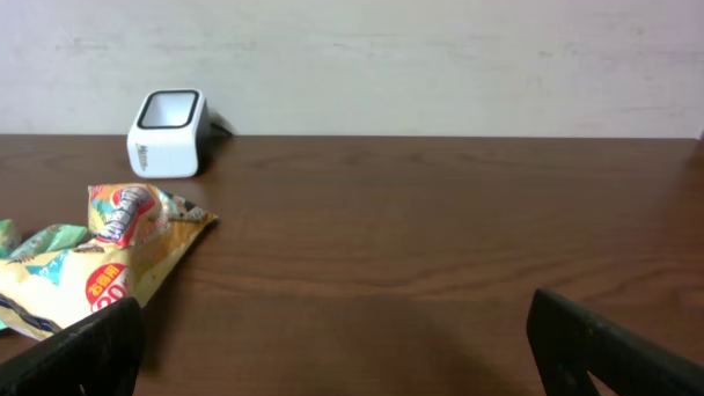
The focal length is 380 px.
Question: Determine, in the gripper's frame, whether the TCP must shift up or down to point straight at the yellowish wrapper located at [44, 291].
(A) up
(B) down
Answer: B

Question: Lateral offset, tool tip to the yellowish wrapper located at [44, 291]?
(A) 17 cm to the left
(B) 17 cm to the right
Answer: A

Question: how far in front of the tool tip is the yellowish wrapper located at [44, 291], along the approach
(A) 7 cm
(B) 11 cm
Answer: B

